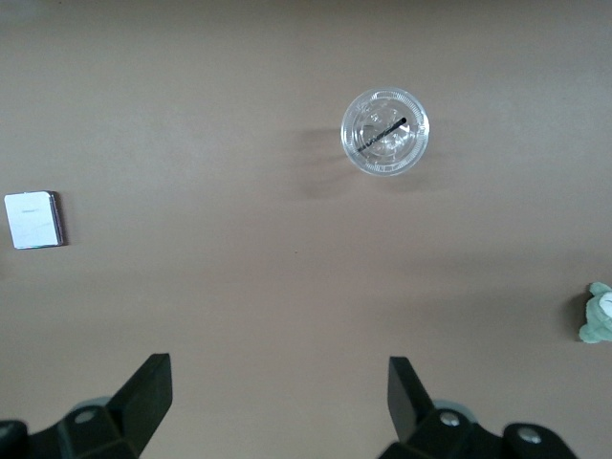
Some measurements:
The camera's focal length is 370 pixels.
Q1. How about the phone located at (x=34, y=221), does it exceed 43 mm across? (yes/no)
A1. Yes

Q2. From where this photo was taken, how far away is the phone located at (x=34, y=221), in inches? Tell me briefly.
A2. Looking through the camera, the phone located at (x=34, y=221) is about 22.5 in away.

